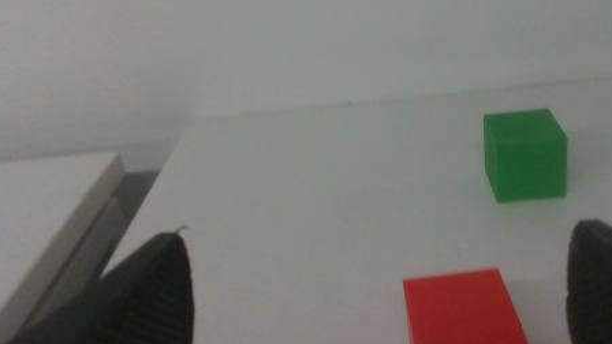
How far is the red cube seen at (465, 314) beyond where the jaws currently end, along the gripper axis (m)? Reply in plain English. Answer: 0.147 metres forward.
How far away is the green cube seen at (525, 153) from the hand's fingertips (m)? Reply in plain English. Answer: It measures 0.351 metres.
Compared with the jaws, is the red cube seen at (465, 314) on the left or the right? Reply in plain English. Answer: I'd say right.
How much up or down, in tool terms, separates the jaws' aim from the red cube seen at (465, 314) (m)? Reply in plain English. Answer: 0.128 metres down.
